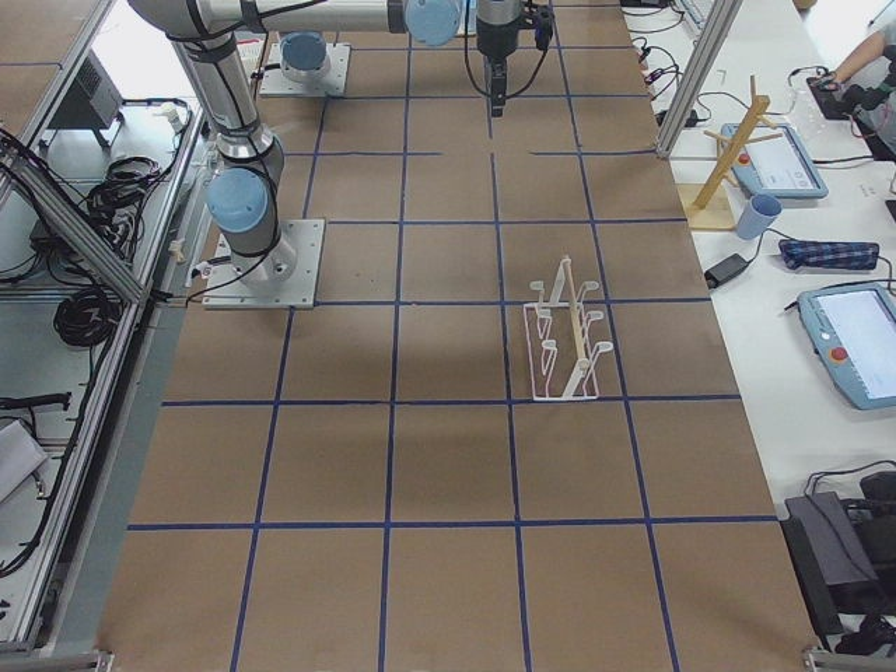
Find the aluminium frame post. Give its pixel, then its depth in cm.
(704, 58), 115.4 cm
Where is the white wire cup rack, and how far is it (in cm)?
(563, 354), 111.1 cm
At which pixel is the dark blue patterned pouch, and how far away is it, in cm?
(807, 255), 129.5 cm
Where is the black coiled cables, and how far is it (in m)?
(84, 319), 1.990 m
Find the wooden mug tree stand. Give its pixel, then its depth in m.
(713, 203), 1.403 m
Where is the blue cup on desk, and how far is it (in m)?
(760, 210), 1.304 m
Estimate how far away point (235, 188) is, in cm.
103.2
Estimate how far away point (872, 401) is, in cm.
111.1
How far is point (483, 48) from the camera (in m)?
0.889
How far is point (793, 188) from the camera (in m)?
1.405
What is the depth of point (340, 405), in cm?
106.1
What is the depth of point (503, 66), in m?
0.920
